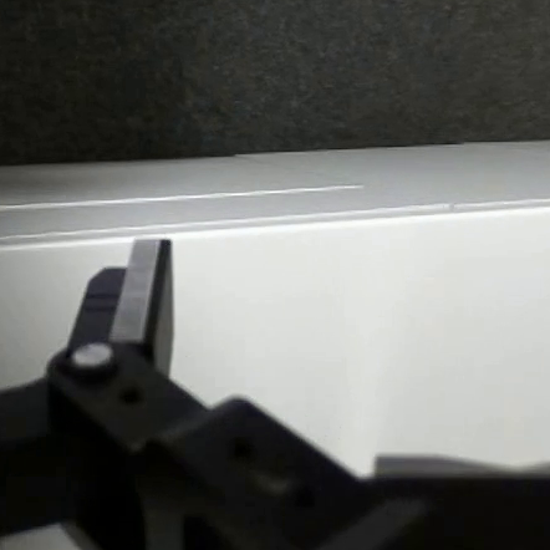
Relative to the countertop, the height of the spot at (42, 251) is 0.0 inches.
